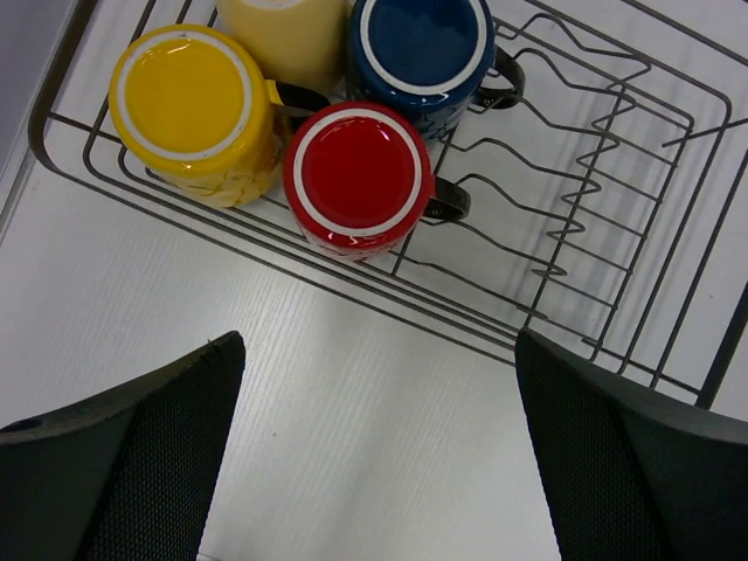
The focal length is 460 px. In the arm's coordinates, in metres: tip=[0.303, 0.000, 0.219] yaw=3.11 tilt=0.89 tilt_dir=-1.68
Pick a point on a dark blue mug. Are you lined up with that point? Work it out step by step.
Dark blue mug: pixel (422, 55)
Going straight down, the gripper lands at: (354, 308)
Offset right in the picture ≈ 0.034 m
Offset up in the picture ≈ 0.144 m
Picture right, in the arm's axes = (cos(yaw), sin(yaw)) = (cos(3.11), sin(3.11)) = (-1.000, 0.032)
Picture up, in the arm's axes = (-sin(yaw), cos(yaw)) = (-0.032, -1.000)
Move = offset right × picture right + offset up × picture up = 0.034 × (-1.000, 0.032) + 0.144 × (-0.032, -1.000) = (-0.039, -0.143) m
Target = tip + move = (0.303, 0.000) + (-0.039, -0.143) = (0.264, -0.143) m
Length of the move = √((-0.039)² + (-0.143)²) = 0.148 m
Lined up (within 0.02 m)? 0.148 ≥ 0.02, so no
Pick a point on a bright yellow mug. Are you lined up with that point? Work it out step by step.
Bright yellow mug: pixel (193, 99)
Going straight down, the gripper lands at: (354, 308)
Offset right in the picture ≈ -0.088 m
Offset up in the picture ≈ 0.116 m
Picture right, in the arm's axes = (cos(yaw), sin(yaw)) = (cos(3.11), sin(3.11)) = (-1.000, 0.032)
Picture up, in the arm's axes = (-sin(yaw), cos(yaw)) = (-0.032, -1.000)
Move = offset right × picture right + offset up × picture up = -0.088 × (-1.000, 0.032) + 0.116 × (-0.032, -1.000) = (0.084, -0.119) m
Target = tip + move = (0.303, 0.000) + (0.084, -0.119) = (0.387, -0.119) m
Length of the move = √(0.084² + (-0.119)²) = 0.146 m
Lined up (within 0.02 m)? 0.146 ≥ 0.02, so no
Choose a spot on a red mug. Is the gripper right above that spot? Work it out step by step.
Red mug: pixel (359, 181)
Going straight down, the gripper lands at: (354, 308)
Offset right in the picture ≈ 0.000 m
Offset up in the picture ≈ 0.074 m
Picture right, in the arm's axes = (cos(yaw), sin(yaw)) = (cos(3.11), sin(3.11)) = (-1.000, 0.032)
Picture up, in the arm's axes = (-sin(yaw), cos(yaw)) = (-0.032, -1.000)
Move = offset right × picture right + offset up × picture up = 0.000 × (-1.000, 0.032) + 0.074 × (-0.032, -1.000) = (-0.002, -0.074) m
Target = tip + move = (0.303, 0.000) + (-0.002, -0.074) = (0.301, -0.074) m
Length of the move = √((-0.002)² + (-0.074)²) = 0.074 m
Lined up (within 0.02 m)? 0.074 ≥ 0.02, so no
